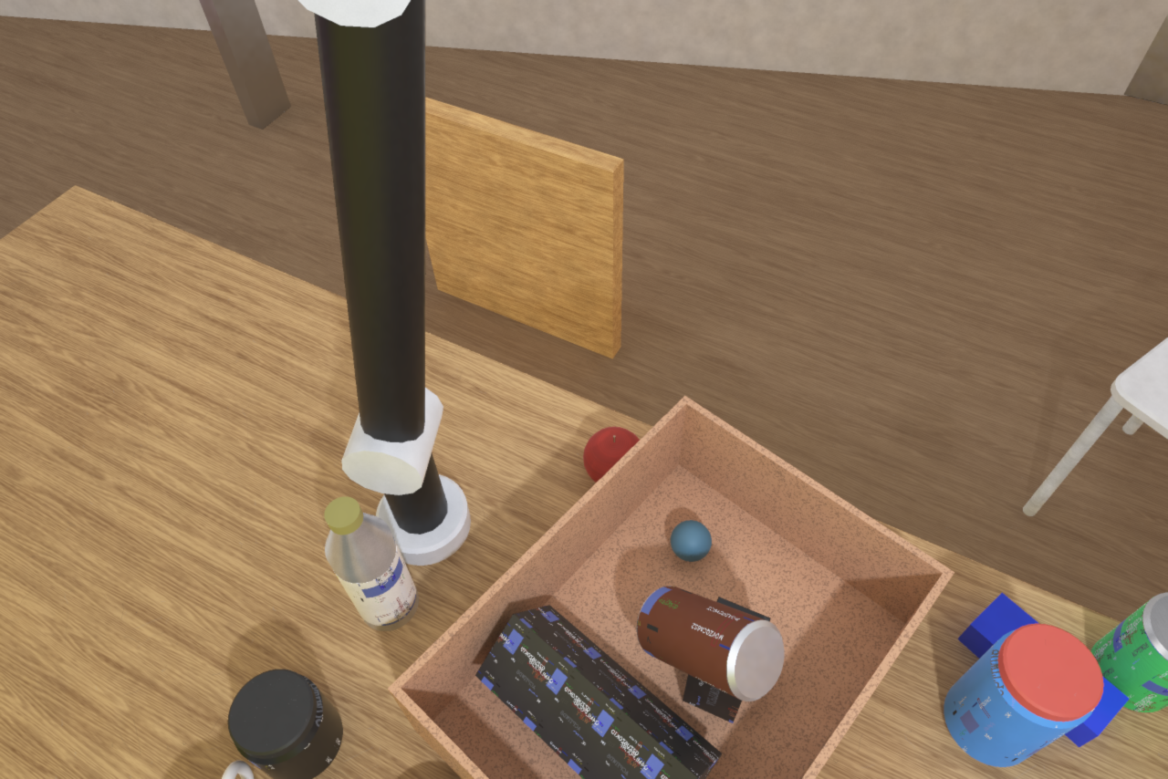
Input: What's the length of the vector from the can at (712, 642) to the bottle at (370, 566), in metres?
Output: Around 0.303 m, point to point.
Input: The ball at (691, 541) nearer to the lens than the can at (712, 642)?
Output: no
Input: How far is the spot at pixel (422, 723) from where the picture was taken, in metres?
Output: It's about 0.673 m away.
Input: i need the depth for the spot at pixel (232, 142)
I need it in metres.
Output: The spot at pixel (232, 142) sits about 2.833 m away.
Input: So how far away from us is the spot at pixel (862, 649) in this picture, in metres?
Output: Roughly 0.818 m from the viewpoint.
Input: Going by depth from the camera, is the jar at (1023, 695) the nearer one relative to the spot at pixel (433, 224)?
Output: yes
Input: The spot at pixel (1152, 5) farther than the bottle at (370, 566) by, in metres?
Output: The spot at pixel (1152, 5) sits 1.889 m further back.
